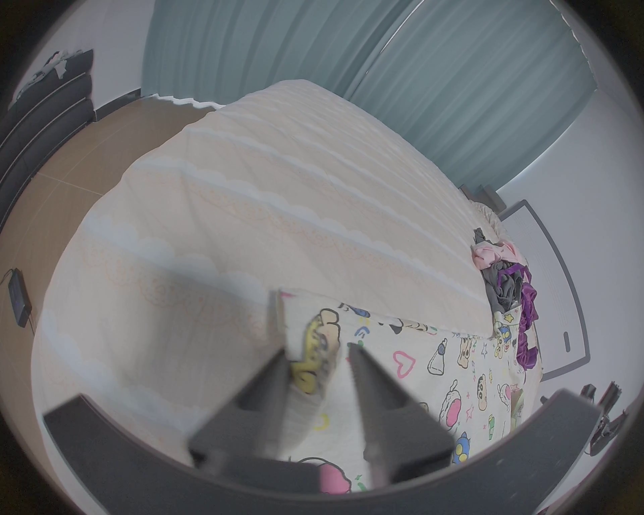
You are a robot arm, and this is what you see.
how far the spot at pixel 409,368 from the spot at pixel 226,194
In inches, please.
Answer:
Approx. 7.8in.
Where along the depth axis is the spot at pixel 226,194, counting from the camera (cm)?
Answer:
Approx. 12.1cm.
